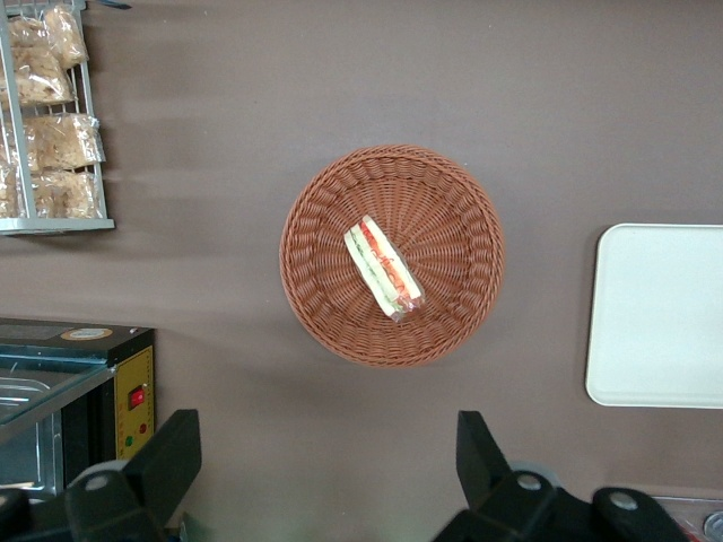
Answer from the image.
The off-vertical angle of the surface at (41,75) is 57 degrees.
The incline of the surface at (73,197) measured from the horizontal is 4 degrees.
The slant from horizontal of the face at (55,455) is 14 degrees.
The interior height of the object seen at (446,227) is 4.4 cm.
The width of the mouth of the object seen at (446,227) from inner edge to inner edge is 27.6 cm.
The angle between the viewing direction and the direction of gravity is 7 degrees.
